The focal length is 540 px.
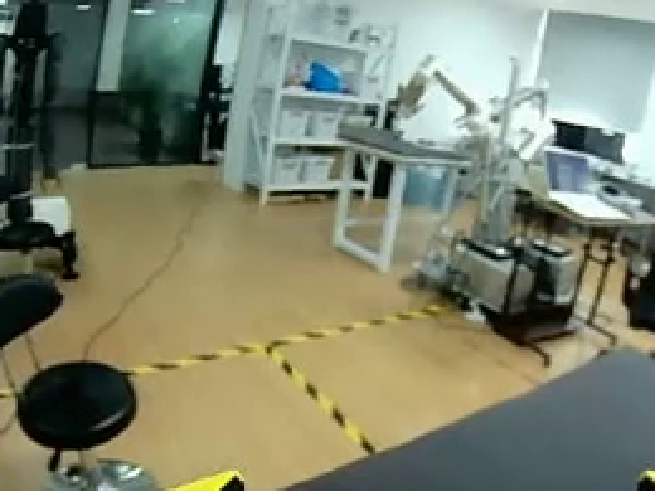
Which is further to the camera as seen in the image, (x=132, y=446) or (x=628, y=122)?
(x=628, y=122)

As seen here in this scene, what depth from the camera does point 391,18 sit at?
4179 mm

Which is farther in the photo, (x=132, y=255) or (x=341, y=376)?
(x=132, y=255)

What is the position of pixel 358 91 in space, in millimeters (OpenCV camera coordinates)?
(229, -1262, 4269)

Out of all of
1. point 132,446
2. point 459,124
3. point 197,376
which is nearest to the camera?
point 132,446

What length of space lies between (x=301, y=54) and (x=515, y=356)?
2.86 meters

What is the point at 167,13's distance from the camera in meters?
4.56

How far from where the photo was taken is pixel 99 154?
4.71 m

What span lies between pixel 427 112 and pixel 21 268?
127.21 inches

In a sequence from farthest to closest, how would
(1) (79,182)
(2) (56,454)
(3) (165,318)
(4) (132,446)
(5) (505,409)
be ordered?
(1) (79,182), (3) (165,318), (4) (132,446), (2) (56,454), (5) (505,409)

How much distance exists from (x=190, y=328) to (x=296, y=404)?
67.4 centimetres

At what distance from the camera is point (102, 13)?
4249 mm

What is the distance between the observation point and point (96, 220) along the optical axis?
342.0cm

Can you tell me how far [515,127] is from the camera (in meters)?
2.81

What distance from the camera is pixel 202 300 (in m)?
2.48

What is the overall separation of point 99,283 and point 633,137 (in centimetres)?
400.9

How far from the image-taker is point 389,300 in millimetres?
2724

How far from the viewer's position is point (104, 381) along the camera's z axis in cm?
118.7

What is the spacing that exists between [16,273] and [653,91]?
4.60m

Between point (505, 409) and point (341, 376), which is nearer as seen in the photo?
point (505, 409)

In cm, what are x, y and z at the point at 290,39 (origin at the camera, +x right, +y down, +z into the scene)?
(-31.7, -153.0, 377.9)

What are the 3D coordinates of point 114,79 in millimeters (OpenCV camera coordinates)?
(-2030, -1537, 4549)

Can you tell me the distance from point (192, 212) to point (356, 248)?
128.5cm
